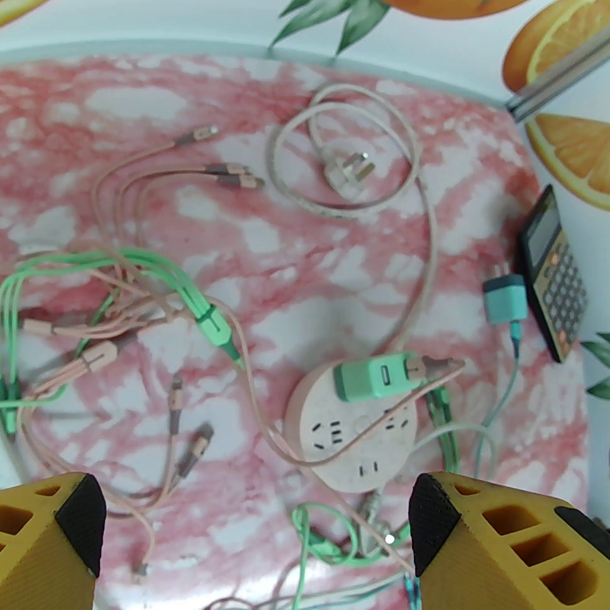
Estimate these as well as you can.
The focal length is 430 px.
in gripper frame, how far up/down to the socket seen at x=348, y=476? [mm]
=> 157 mm down
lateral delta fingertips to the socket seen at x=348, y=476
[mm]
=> 76 mm to the right
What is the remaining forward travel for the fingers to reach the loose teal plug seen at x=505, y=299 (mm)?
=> around 245 mm
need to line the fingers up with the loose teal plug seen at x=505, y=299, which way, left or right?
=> right
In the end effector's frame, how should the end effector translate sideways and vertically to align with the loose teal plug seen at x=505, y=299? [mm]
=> 261 mm to the right, 90 mm down
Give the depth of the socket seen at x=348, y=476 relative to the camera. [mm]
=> around 271 mm
